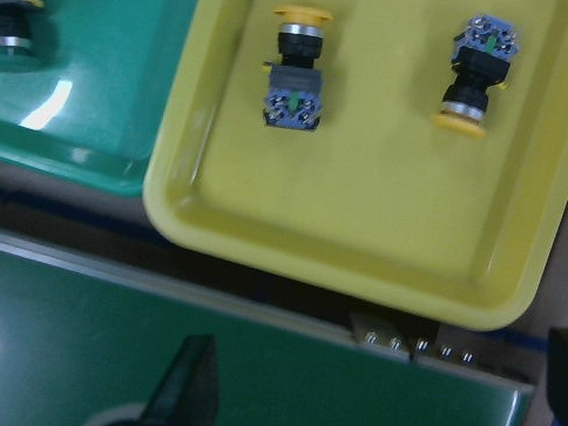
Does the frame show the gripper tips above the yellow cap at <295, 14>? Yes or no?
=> no
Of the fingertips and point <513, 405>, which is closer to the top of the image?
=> the fingertips
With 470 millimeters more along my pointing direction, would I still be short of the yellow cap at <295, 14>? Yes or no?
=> no
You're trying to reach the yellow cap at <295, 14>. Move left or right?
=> left
